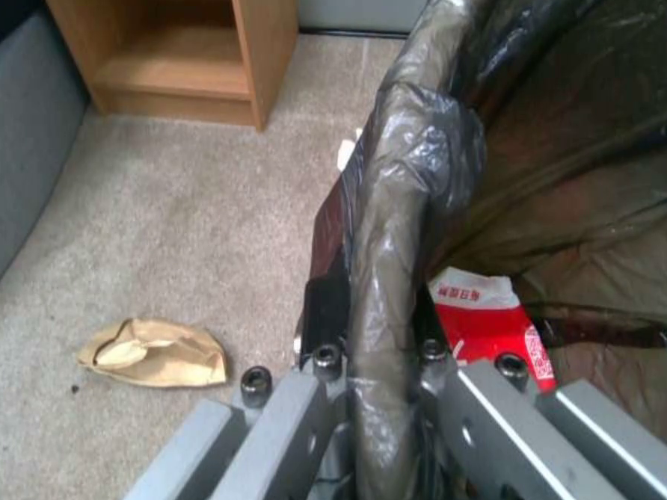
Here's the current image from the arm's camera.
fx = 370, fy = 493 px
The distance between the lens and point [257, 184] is 73.0cm.
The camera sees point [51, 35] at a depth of 72.7cm.
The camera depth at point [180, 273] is 63.9cm.
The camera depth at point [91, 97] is 88.3cm.
